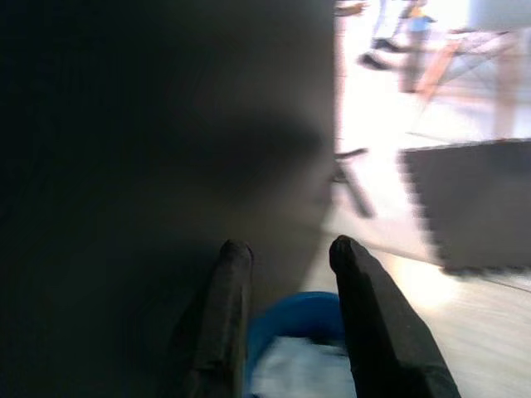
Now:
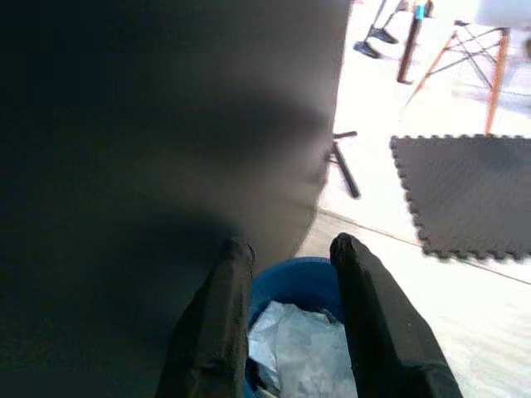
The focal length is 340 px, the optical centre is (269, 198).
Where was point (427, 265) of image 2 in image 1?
[448, 285]
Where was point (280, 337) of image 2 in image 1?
[287, 371]
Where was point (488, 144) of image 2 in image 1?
out of view
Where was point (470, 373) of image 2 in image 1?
out of view
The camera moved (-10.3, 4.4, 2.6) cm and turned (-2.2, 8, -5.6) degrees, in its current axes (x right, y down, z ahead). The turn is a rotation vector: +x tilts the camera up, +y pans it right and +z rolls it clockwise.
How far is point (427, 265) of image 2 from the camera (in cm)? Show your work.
Match in image 1: (448, 285)
Lens distortion: small
With the camera's turn undone = (448, 285) rotated by (2.2, -8, 5.6) degrees = (382, 280)
Disparity in x = 382 - 427 = -45 px
Pixels from centre = 382 - 269 = 113 px
Depth = (focal length * move right - pixels from centre * move ahead) / disparity = (340 * (-10.3) - 113 * 2.6) / (-45) = (-3502 - 293.8) / (-45) = -3795.8 / (-45) = 84.4 cm
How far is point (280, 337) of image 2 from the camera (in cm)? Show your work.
Match in image 1: (287, 371)
Lens distortion: small
With the camera's turn undone = (287, 371) rotated by (2.2, -8, 5.6) degrees = (223, 354)
Disparity in x = 223 - 280 = -57 px
Pixels from centre = 223 - 269 = -46 px
Depth = (focal length * move right - pixels from centre * move ahead) / disparity = (340 * (-10.3) - (-46) * 2.6) / (-57) = (-3502 - (-119.6)) / (-57) = -3382.4 / (-57) = 59.3 cm
